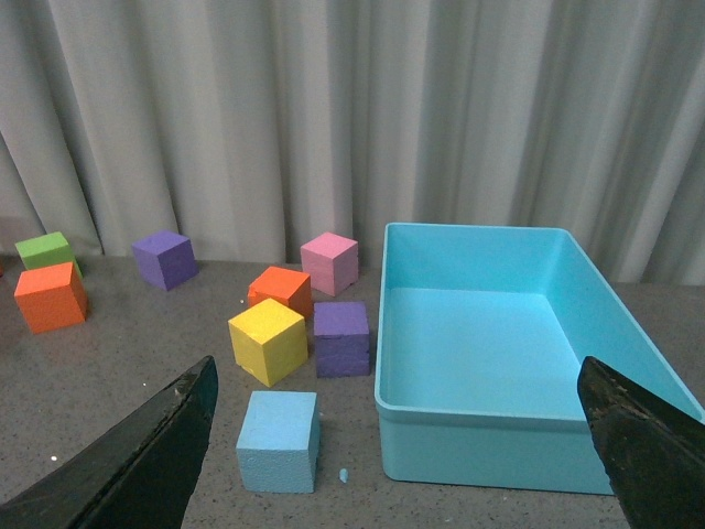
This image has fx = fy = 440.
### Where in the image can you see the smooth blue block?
(279, 440)

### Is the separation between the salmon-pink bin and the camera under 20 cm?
I don't see any salmon-pink bin in this image.

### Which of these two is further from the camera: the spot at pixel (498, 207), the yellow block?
The spot at pixel (498, 207)

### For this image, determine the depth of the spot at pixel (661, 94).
About 57.7 cm

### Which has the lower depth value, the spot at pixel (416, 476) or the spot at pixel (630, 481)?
The spot at pixel (630, 481)

